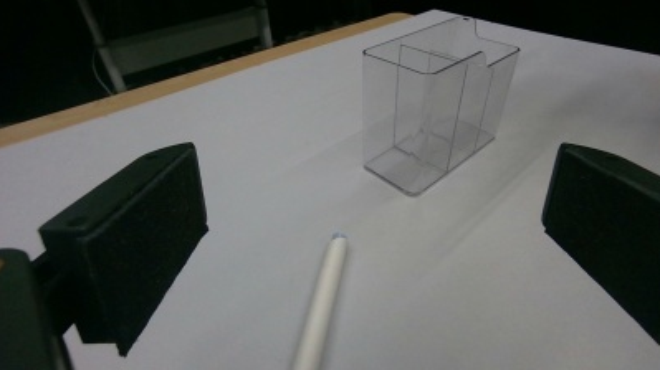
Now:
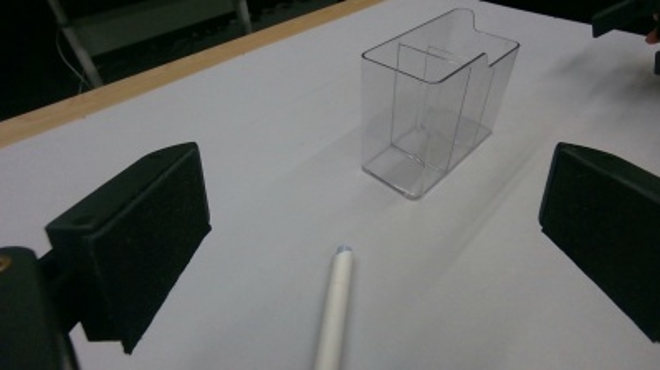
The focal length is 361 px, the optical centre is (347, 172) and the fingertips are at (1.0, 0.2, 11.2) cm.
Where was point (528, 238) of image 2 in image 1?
[527, 237]
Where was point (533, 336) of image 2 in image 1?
[527, 331]
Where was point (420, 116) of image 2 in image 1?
[422, 120]
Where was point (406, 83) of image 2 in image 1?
[407, 87]
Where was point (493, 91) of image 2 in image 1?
[493, 94]
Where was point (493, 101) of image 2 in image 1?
[494, 104]
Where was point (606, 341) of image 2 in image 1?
[605, 339]
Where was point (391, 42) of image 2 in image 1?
[393, 41]
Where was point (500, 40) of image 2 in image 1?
[501, 46]
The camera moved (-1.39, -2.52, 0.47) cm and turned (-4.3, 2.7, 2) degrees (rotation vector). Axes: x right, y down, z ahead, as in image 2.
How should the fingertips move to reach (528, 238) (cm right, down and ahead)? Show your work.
Match in image 1: (527, 237)
Lens distortion: small
Corrected for the turn = (527, 237) rotated by (4.3, -2.7, -2) degrees = (506, 202)
Parallax in y = 202 - 238 = -36 px
Pixels from centre = 202 - 172 = 30 px
Depth = (focal length · move down - pixels from centre · move ahead) / parallax = (361 · (-2.52) - 30 · 0.47) / (-36) = (-909.72 - 14.1) / (-36) = -923.82 / (-36) = 25.7 cm
Right of the camera ≈ 13.0 cm
Down from the camera ≈ 4.8 cm
Offset = (right, down, depth) - fingertips = (13.0, 4.8, 25.7) - (1.0, 0.2, 11.2) = (12.0, 4.6, 14.5) cm
If I closed now, would that point be between the fingertips? no
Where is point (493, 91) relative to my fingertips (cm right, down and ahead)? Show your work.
Match in image 1: (493, 94)
Lens distortion: small
Corrected for the turn = (493, 94) rotated by (4.3, -2.7, -2) degrees = (473, 62)
Parallax in y = 62 - 91 = -29 px
Pixels from centre = 62 - 172 = -110 px
Depth = (focal length · move down - pixels from centre · move ahead) / parallax = (361 · (-2.52) - (-110) · 0.47) / (-29) = (-909.72 - (-51.7)) / (-29) = -858.02 / (-29) = 29.6 cm
Right of the camera = (x - centre x) · depth / focal length = (493 - 347) · 29.6 / 361 = 12.0 cm
Down from the camera = (y - centre y) · depth / focal length = (91 - 172) · 29.6 / 361 = -6.6 cm
Offset = (right, down, depth) - fingertips = (12.0, -6.6, 29.6) - (1.0, 0.2, 11.2) = (11.0, -6.8, 18.4) cm
If I closed now, would that point be between the fingertips? no
